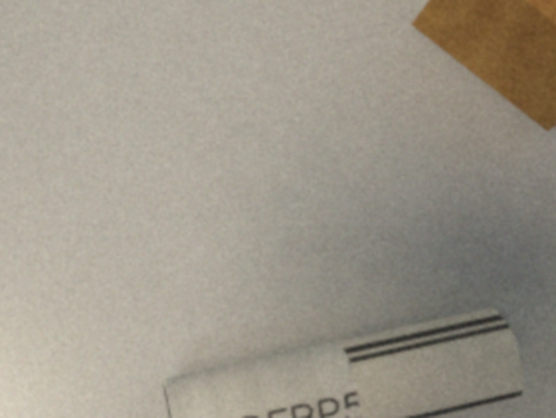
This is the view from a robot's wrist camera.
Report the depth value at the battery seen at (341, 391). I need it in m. About 0.121 m from the camera.
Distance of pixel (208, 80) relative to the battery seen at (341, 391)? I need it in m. Roughly 0.053 m.
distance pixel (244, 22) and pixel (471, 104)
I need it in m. Looks like 0.039 m.
